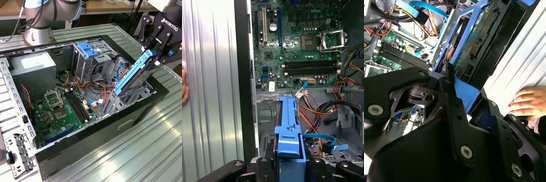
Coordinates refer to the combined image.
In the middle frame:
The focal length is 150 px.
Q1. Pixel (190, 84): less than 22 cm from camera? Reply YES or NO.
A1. NO.

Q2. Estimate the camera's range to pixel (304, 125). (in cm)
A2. Around 39.1 cm.

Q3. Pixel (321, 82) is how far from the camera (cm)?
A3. Around 40.0 cm.

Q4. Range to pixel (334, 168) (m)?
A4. Around 0.106 m.

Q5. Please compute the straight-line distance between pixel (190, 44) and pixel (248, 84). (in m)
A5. Around 0.274 m.

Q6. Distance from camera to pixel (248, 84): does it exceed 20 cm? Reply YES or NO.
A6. YES.

